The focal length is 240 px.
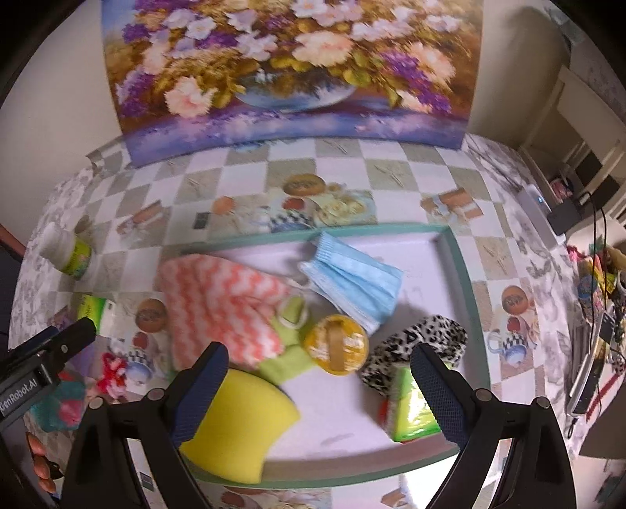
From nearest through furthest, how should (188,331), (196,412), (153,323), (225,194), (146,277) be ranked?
(196,412) → (188,331) → (153,323) → (146,277) → (225,194)

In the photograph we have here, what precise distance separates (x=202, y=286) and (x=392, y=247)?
0.632 feet

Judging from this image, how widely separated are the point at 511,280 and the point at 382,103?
12.03 inches

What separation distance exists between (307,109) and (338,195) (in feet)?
0.485

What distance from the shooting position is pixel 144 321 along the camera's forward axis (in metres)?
0.224

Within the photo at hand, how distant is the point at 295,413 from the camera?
6.62 inches

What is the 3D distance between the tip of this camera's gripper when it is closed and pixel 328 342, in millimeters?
66

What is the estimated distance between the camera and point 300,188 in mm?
284

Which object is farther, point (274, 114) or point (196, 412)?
point (274, 114)

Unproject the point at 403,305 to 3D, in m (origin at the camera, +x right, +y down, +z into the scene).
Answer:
(0.086, 0.029, 0.228)

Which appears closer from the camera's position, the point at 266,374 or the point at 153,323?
the point at 266,374

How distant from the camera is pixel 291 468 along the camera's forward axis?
0.558 ft

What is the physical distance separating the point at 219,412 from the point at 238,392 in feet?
0.080

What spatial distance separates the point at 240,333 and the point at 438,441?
0.218 meters

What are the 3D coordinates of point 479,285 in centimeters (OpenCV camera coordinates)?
(19.1, 1.1, 23.8)

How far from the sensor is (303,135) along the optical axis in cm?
31.9

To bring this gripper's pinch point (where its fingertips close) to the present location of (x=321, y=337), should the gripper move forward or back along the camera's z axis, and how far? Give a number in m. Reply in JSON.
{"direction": "forward", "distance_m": 0.065}

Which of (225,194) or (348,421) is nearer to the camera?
(348,421)

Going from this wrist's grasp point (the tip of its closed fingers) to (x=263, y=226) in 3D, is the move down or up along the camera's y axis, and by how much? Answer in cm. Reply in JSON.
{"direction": "up", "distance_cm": 9.3}

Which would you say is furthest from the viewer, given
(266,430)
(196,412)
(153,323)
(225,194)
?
(225,194)

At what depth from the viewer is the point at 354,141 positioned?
32.0 centimetres

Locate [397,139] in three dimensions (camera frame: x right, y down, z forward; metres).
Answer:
(0.127, -0.216, 0.322)

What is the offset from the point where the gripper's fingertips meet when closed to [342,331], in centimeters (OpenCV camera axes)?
(1.9, 0.8, 6.0)

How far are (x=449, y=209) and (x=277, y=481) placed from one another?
363 mm

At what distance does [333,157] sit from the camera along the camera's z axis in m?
0.305

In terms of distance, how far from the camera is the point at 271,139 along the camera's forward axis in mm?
324

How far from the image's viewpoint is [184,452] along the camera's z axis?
0.447ft
